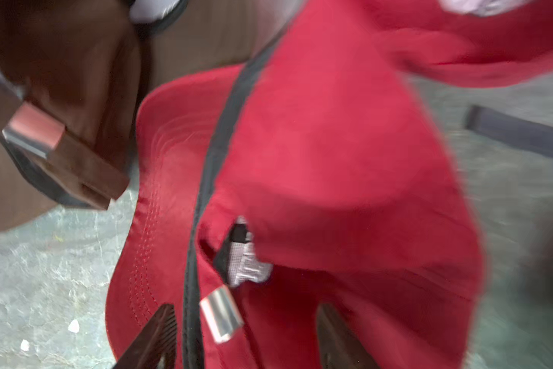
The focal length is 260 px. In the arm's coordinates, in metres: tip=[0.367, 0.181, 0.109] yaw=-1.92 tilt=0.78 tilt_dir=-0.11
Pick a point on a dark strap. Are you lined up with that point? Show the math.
Dark strap: pixel (525, 139)
Going straight down, the gripper lands at: (265, 301)
Error right in the picture ≈ 0.168 m
Error up in the picture ≈ 0.093 m
Picture right, in the arm's axes = (cos(yaw), sin(yaw)) = (cos(-1.92), sin(-1.92)) = (-0.342, -0.940)
Picture up, in the arm's axes = (-sin(yaw), cos(yaw)) = (0.940, -0.342)
Move = error right × picture right + error up × picture up = 0.168 × (-0.342, -0.940) + 0.093 × (0.940, -0.342) = (0.030, -0.190) m
Goal = tip + move = (0.367, 0.181) + (0.030, -0.190) = (0.397, -0.009) m
Distance to move = √(0.030² + (-0.190)²) = 0.192 m
Lined up (within 0.02 m)? 0.192 ≥ 0.02, so no
